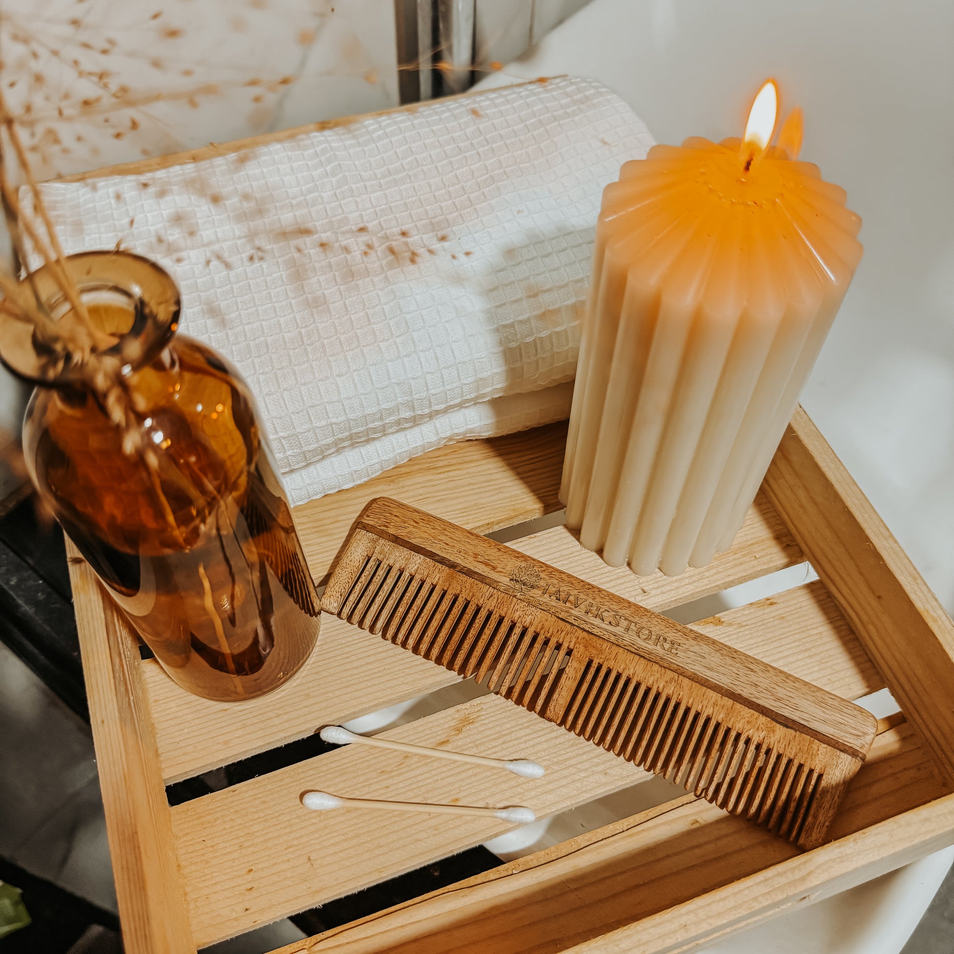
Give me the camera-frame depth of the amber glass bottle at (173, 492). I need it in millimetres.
360 mm

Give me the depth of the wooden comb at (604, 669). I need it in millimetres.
420 mm

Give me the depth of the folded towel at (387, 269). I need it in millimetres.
451 mm

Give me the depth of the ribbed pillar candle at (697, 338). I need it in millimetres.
358 mm

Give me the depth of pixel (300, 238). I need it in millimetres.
460 mm

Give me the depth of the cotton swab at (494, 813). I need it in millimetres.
414 mm

